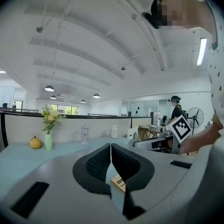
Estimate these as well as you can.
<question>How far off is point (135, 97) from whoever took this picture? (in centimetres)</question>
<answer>399.6 centimetres.</answer>
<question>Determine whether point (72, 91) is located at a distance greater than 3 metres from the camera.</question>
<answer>Yes.</answer>
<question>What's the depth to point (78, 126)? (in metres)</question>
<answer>0.620 metres.</answer>
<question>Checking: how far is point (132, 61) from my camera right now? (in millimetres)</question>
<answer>2598 millimetres.</answer>
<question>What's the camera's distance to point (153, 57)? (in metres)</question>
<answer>2.186 metres.</answer>
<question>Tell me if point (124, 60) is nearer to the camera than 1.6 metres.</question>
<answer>No.</answer>
